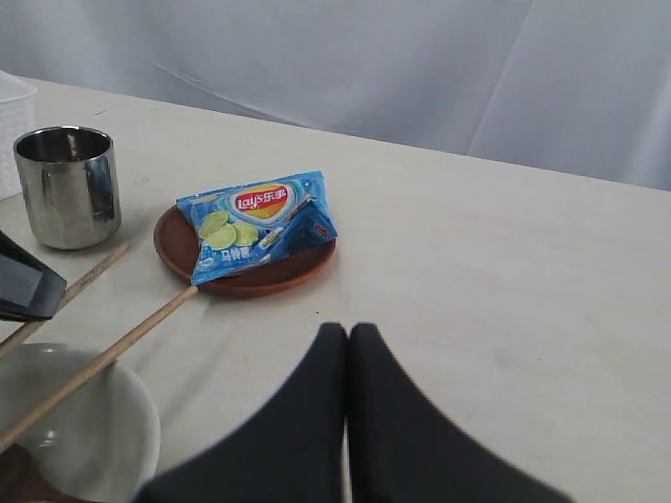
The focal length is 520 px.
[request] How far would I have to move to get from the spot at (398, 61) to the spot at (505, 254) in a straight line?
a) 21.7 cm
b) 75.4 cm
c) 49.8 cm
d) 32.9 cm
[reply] c) 49.8 cm
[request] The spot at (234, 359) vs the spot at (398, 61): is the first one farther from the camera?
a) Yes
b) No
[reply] b) No
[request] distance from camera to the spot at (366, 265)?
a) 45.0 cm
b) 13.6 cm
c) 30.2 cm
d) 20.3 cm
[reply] a) 45.0 cm
